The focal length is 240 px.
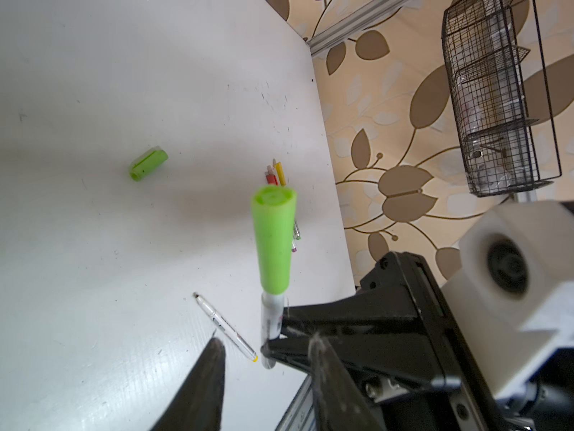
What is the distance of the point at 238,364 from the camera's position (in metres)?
0.294

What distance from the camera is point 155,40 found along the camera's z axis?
0.847ft

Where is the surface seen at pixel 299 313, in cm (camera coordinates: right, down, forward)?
(0.6, 5.2, 13.8)

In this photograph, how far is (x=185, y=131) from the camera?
0.901ft

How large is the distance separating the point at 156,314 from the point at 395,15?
82.9cm

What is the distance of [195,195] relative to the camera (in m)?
0.275

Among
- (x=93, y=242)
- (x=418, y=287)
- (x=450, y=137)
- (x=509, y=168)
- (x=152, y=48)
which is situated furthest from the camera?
(x=450, y=137)

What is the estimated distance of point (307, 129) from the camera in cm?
59.2

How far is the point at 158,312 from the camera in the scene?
0.218 metres

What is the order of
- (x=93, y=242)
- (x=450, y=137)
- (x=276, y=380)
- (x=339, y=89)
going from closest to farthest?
(x=93, y=242) → (x=276, y=380) → (x=450, y=137) → (x=339, y=89)

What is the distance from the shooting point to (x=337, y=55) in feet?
2.396

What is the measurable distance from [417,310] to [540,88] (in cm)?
66.0

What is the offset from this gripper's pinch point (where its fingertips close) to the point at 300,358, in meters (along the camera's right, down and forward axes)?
(0.014, 0.020, 0.031)

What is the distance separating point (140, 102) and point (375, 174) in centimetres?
63.2

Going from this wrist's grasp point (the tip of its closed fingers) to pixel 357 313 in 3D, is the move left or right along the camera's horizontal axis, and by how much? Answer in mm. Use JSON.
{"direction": "right", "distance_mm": 46}

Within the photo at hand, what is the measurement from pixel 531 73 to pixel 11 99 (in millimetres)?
816

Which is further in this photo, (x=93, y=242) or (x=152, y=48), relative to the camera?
(x=152, y=48)

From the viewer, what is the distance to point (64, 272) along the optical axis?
0.163m

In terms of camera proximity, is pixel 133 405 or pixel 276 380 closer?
pixel 133 405

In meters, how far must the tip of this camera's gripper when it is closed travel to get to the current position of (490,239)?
0.094

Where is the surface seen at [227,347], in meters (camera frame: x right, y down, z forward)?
(-0.072, 0.147, 0.281)

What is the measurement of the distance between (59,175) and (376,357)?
9.46 inches

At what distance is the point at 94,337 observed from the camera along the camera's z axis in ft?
0.568

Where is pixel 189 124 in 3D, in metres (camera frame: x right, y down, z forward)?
(-0.119, -0.104, 0.283)

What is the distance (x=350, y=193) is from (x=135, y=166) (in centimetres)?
64.1

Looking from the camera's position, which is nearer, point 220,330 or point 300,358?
point 300,358

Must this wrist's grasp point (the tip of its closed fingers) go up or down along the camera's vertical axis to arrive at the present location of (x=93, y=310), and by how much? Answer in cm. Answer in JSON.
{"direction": "down", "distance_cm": 1.9}
